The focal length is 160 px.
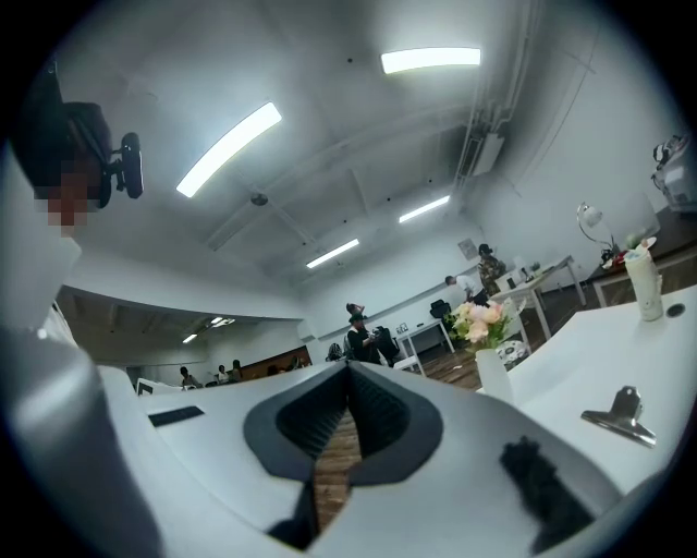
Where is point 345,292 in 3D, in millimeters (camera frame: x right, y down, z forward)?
(-125, 352, 4515)

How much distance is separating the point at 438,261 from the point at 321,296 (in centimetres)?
338.0

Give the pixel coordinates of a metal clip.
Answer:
[622,413]

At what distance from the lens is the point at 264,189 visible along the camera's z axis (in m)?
2.181

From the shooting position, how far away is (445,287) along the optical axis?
386.3 cm

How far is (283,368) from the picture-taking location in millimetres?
4634

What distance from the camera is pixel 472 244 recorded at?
3859 mm

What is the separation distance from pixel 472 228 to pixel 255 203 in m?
5.155

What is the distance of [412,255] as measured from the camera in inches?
166.17

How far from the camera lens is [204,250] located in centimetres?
232.4

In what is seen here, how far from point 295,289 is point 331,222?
2.409 m

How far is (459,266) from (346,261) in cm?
306.2

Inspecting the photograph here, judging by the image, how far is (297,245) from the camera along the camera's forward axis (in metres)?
3.673

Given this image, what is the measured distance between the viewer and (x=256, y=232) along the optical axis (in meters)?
2.839

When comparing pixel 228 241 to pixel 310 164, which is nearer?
pixel 310 164

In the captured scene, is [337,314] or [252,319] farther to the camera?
[337,314]

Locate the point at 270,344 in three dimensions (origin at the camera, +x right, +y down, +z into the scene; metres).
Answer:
(-2.575, 2.103, 4.791)

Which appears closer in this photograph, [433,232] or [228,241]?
[228,241]
